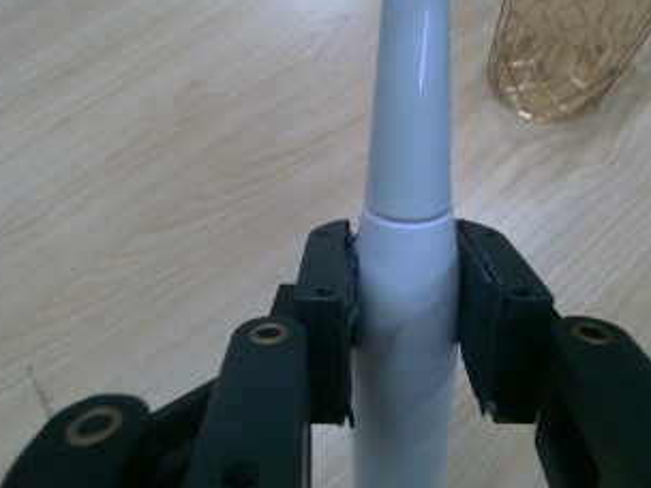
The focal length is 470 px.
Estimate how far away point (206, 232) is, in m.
0.251
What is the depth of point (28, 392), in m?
0.220
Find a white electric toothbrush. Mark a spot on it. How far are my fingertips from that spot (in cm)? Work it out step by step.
Where the fingertips would meet: pixel (393, 264), depth ≈ 11.4 cm
White electric toothbrush: pixel (405, 349), depth ≈ 9.3 cm
Ahead = object depth − fingertip depth = 9.3 − 11.4 = -2.1 cm
Right of the fingertips ≈ 0.1 cm
Down from the fingertips ≈ 1.6 cm
Distance = √(ahead² + right² + down²) = √((-2.1)² + 0.1² + 1.6²) = 2.6 cm
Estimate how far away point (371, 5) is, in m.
0.316
